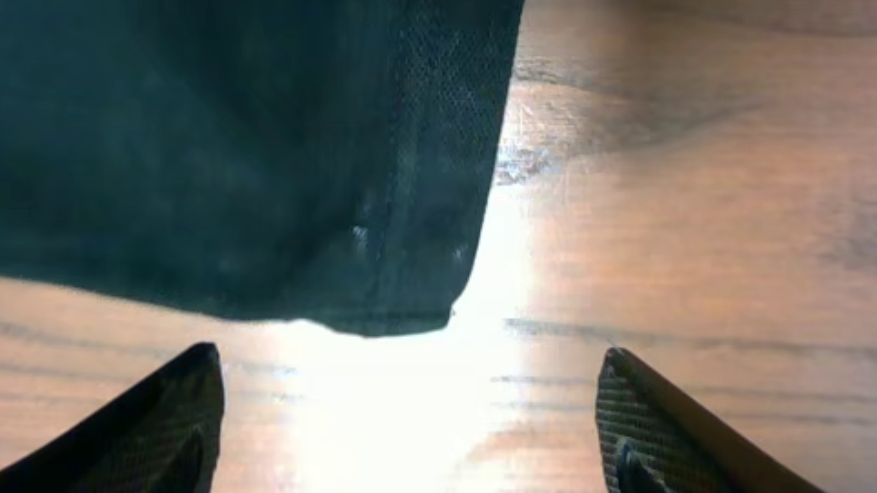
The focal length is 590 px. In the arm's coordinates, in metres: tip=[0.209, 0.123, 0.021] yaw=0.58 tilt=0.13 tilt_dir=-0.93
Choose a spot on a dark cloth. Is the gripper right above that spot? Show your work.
Dark cloth: at (175, 42)
Going straight down, the gripper lands at: (410, 249)
Gap right in the picture ≈ -0.042 m
Gap up in the picture ≈ 0.045 m
Picture right, in the arm's axes = (cos(yaw), sin(yaw)) = (cos(0.58), sin(0.58)) = (0.836, 0.548)
Picture up, in the arm's axes = (-sin(yaw), cos(yaw)) = (-0.548, 0.836)
Move = gap right · picture right + gap up · picture up = -0.042 · (0.836, 0.548) + 0.045 · (-0.548, 0.836) = (-0.060, 0.015) m
New position = tip + move = (0.209, 0.123) + (-0.060, 0.015) = (0.149, 0.138) m
Distance to move = √((-0.060)² + 0.015²) = 0.062 m
Lined up (within 0.02 m)? 0.062 ≥ 0.02, so no
